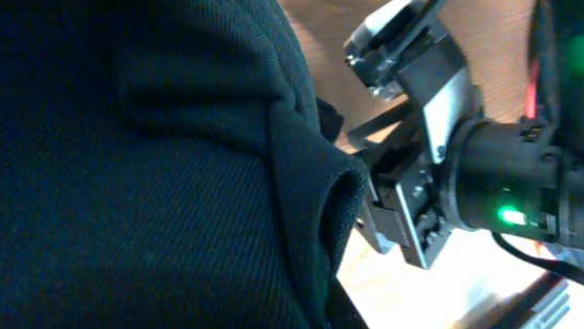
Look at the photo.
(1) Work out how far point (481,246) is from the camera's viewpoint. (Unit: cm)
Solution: ~39.6 cm.
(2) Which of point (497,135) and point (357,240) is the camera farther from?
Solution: Point (357,240).
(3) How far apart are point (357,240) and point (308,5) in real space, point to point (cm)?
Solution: ~19.9 cm.
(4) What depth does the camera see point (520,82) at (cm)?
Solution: ~40.9 cm.
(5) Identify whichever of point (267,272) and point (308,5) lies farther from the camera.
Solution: Point (308,5).
